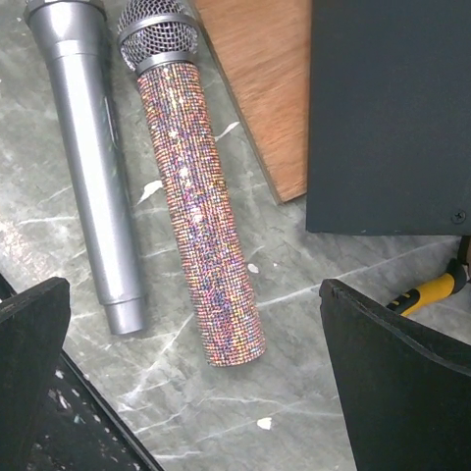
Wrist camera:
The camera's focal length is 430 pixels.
[request] Gripper yanks the silver microphone seen at (x=90, y=167) sideways, camera view: which way does it go, left or right?
[reply] Right
[request] Would moving the glitter-covered microphone seen at (x=192, y=196) a bit to the right, as the camera sees it, bring it sideways closer to the silver microphone seen at (x=90, y=167)?
[reply] No
